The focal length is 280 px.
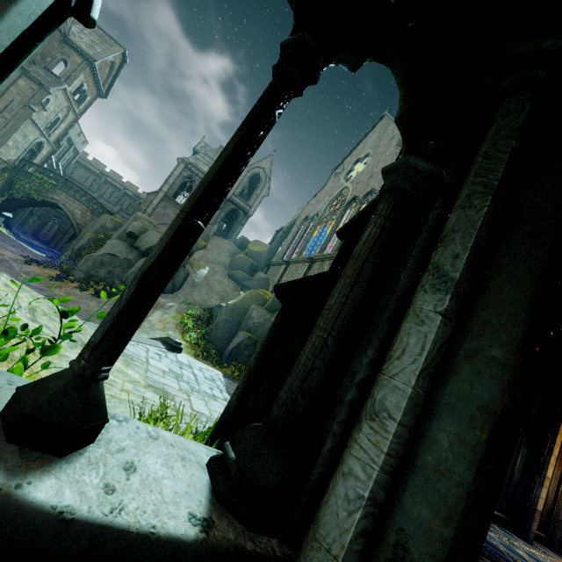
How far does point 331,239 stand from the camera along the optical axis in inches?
1021

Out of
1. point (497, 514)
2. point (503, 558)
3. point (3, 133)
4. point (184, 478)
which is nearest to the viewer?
point (184, 478)

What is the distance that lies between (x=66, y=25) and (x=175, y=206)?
62.5 ft

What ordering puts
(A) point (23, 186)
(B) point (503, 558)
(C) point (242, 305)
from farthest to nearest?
(A) point (23, 186) > (C) point (242, 305) > (B) point (503, 558)

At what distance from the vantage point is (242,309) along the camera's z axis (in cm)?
1953

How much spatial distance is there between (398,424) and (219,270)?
94.2 feet

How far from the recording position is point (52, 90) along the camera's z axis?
85.5ft

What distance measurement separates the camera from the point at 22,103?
25328 mm

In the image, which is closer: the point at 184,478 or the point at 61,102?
the point at 184,478

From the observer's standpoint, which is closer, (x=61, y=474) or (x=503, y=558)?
(x=61, y=474)

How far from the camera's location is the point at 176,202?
120 feet

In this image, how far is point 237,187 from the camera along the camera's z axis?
39.0 metres

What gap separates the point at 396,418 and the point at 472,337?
0.46m

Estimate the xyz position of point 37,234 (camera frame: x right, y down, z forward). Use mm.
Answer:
(-36395, -6885, 41969)

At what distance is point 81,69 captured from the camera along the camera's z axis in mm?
28250

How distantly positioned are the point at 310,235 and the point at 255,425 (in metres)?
29.3

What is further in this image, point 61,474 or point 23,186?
point 23,186

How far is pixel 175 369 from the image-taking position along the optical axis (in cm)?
905

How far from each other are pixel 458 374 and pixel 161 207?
39.4m

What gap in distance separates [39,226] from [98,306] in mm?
37200

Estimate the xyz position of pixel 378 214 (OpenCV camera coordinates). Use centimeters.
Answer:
(63, -43, 183)

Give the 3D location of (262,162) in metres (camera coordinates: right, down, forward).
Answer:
(-2.58, -16.96, 40.34)

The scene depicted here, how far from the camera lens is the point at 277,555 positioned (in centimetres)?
115
